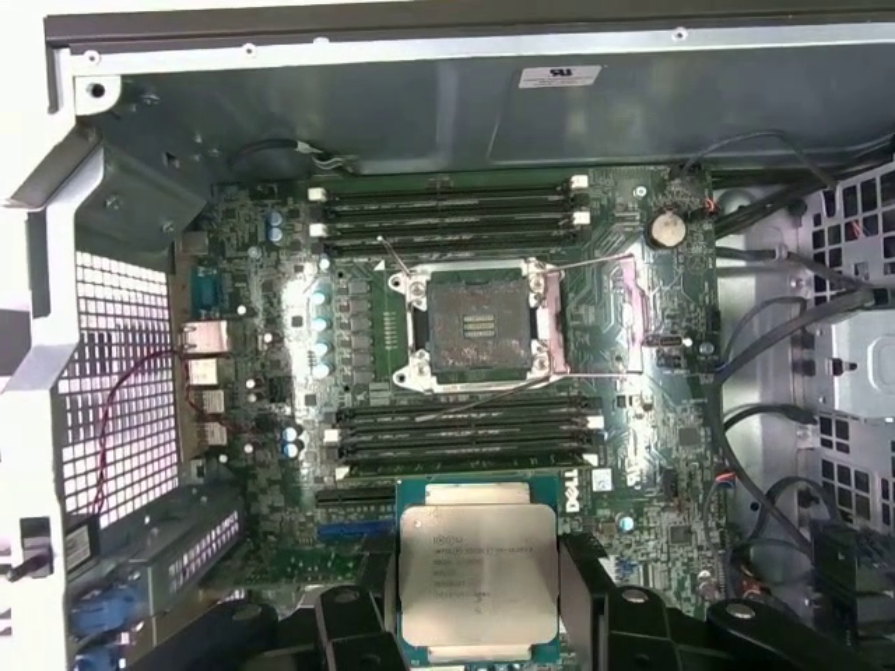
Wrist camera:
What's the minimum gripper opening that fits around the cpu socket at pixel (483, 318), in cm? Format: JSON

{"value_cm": 8.7}

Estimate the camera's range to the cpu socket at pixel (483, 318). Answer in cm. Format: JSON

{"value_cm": 32.4}

